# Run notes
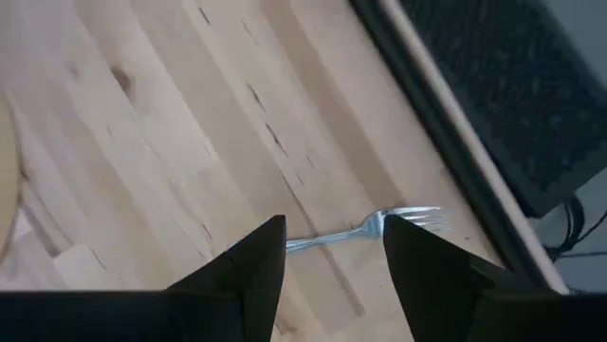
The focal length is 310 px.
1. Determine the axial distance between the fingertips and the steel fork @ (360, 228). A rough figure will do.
approximately 16cm
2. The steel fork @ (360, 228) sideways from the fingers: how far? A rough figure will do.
right 4cm
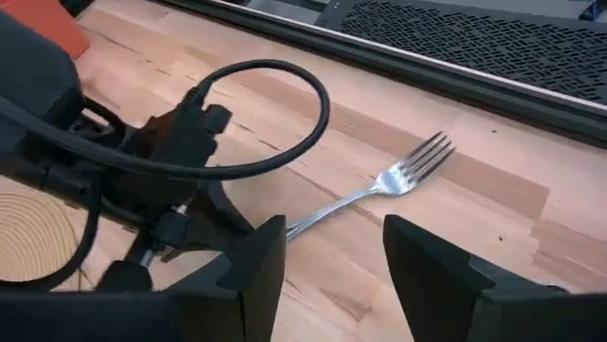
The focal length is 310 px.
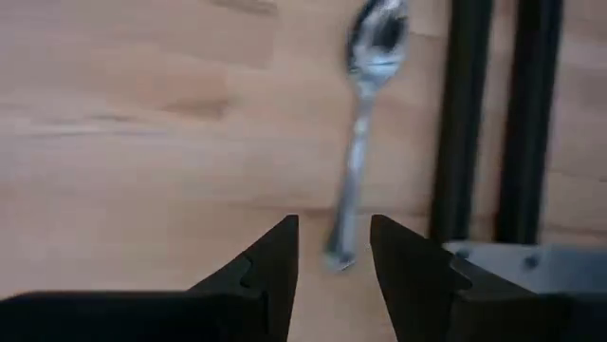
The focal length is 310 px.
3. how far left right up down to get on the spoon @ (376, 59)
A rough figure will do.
right 4cm, up 5cm
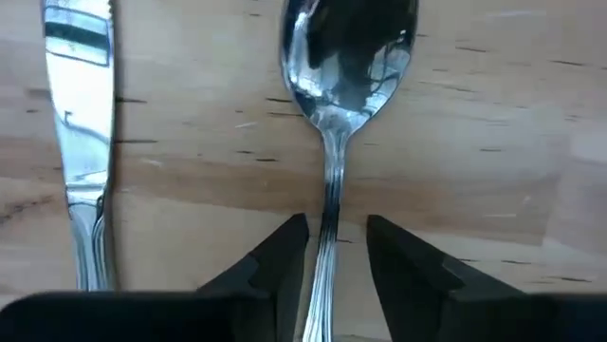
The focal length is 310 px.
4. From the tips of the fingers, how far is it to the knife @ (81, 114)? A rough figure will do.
approximately 9cm
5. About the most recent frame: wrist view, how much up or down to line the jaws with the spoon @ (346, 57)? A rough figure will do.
up 6cm
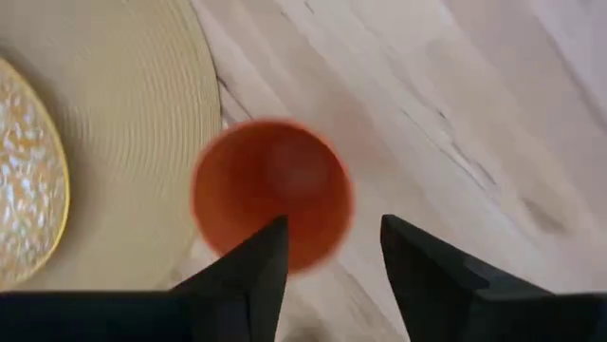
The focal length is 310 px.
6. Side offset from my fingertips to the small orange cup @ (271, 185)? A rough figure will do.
left 4cm
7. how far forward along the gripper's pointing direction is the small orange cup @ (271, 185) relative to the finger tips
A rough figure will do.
approximately 11cm
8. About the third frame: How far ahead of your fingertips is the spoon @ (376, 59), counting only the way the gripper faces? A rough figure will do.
approximately 12cm
